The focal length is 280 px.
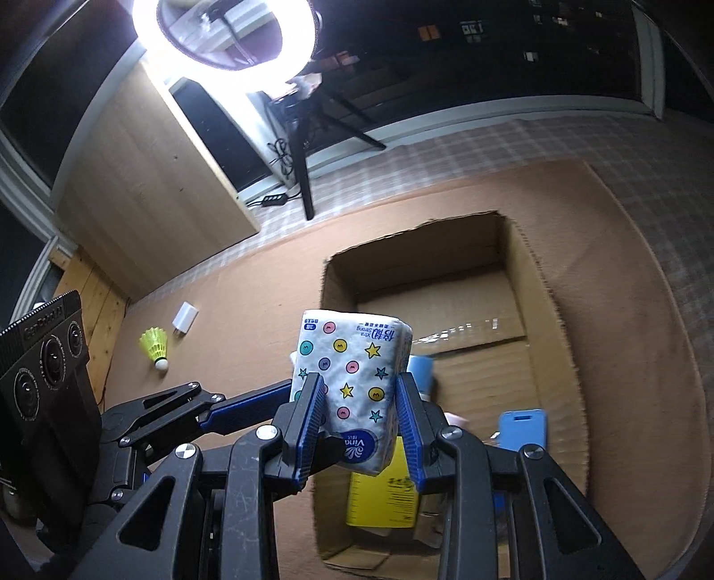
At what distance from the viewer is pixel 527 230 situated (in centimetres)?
24.6

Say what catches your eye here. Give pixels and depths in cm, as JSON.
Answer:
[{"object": "yellow package", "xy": [383, 499], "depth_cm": 16.0}, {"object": "open cardboard box", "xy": [553, 312], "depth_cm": 14.6}]

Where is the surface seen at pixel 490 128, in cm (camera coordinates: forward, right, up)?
(35.4, 22.5, 30.8)

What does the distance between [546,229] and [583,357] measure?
0.469 feet

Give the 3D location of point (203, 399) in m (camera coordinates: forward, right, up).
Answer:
(0.129, -0.085, -0.050)

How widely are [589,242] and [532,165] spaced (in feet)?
0.475

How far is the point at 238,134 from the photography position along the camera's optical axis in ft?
1.350

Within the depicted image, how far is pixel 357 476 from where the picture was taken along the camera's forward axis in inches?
6.89

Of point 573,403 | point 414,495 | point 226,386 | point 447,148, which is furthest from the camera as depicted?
point 447,148

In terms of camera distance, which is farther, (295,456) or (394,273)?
(394,273)

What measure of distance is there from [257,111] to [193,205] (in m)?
0.204

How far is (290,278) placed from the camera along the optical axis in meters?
0.358

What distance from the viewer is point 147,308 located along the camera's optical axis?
57.2 cm

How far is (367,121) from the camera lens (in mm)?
430

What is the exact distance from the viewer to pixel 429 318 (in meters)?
0.245

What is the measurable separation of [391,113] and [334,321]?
471 mm

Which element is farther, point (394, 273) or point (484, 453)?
point (394, 273)

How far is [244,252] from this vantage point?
1.477 ft
